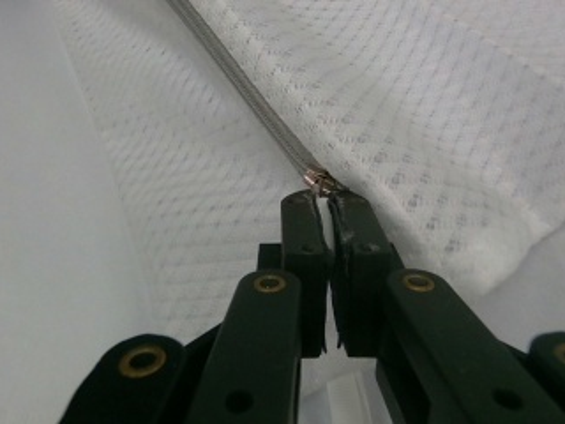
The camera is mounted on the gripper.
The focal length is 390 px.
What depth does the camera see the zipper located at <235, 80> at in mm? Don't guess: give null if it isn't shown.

approximately 142 millimeters

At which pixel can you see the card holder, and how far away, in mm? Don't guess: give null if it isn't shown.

null

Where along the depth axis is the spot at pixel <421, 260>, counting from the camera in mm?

approximately 96 millimeters

